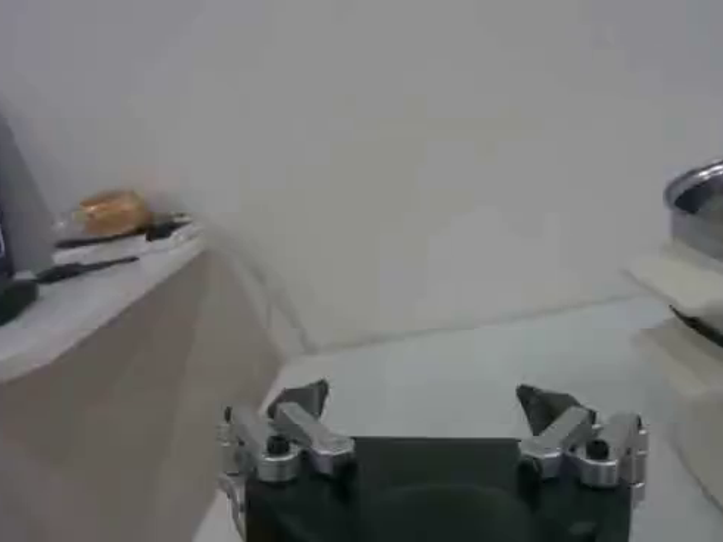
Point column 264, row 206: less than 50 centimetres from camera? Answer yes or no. No
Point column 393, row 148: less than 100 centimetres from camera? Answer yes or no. Yes
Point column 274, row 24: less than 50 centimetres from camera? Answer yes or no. No
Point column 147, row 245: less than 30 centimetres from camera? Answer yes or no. No
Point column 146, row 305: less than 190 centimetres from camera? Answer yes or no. Yes
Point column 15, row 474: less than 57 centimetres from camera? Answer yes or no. No
